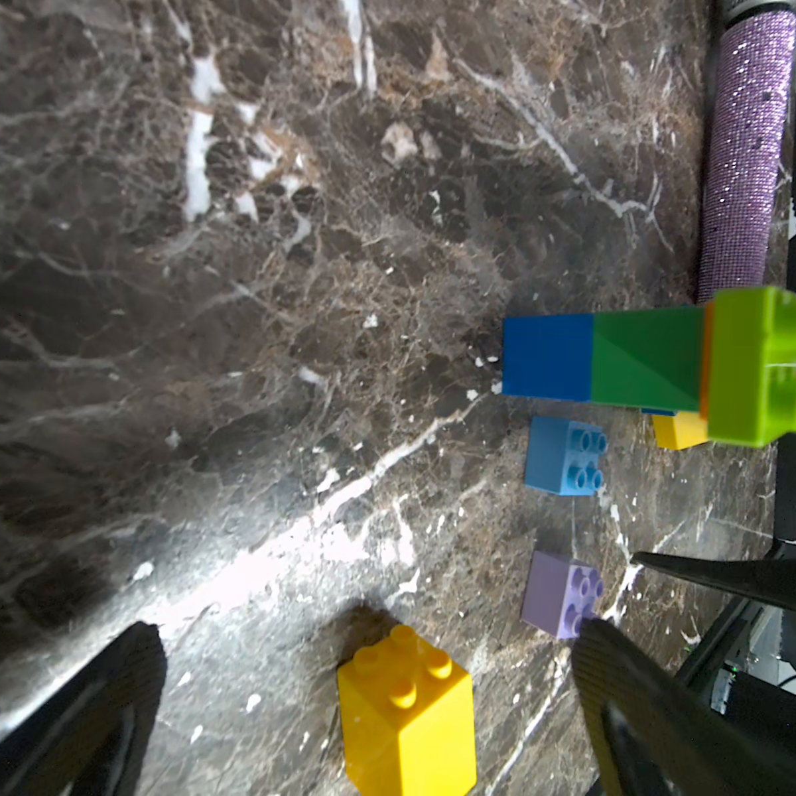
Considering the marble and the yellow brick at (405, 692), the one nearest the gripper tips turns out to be the yellow brick.
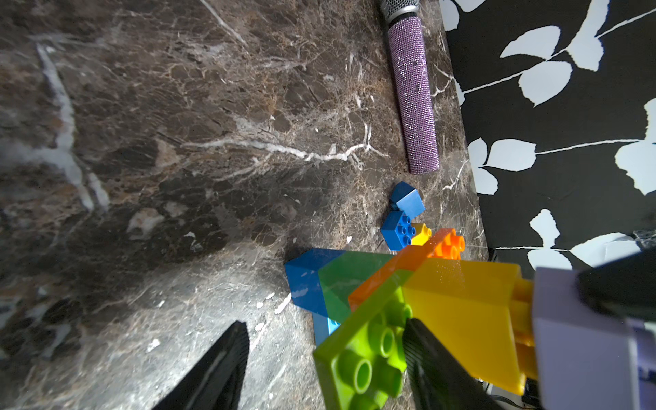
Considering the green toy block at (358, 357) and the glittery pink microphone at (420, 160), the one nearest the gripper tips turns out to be the green toy block.
